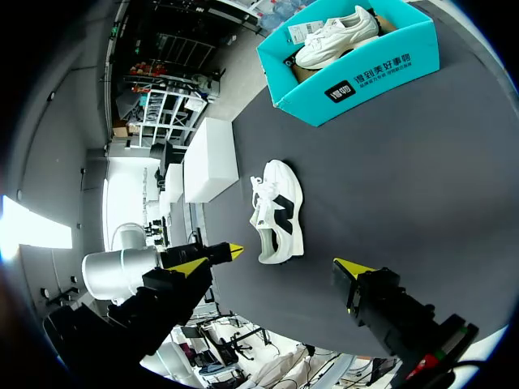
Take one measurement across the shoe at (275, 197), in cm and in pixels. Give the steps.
Actual size ≈ 28.5 cm
Edge pixels: (275, 160), (277, 263)
Apparent size = √((277 − 275)² + (263 − 160)²) = 103 px
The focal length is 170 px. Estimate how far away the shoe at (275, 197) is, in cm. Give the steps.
Depth = focal length × actual size / apparent size = 170 × 28.5 / 103 = 47.0 cm
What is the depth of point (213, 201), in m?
0.91
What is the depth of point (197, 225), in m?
1.22
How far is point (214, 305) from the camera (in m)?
1.96
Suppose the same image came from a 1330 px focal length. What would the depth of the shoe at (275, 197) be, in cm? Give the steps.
Depth = focal length × actual size / apparent size = 1330 × 28.5 / 103 = 368.0 cm
